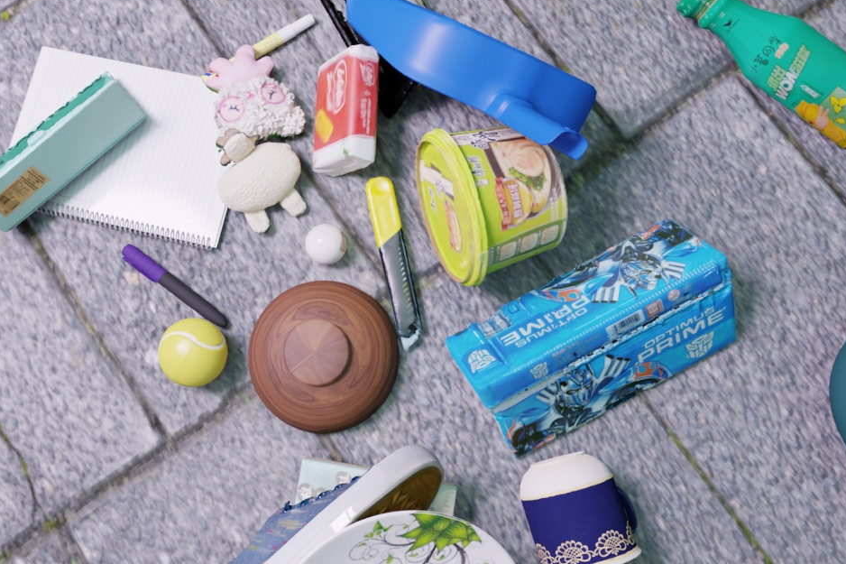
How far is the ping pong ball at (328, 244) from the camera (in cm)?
80.7
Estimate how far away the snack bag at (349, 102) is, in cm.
81.2
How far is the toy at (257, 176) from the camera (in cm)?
81.9
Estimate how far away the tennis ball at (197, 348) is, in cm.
78.8
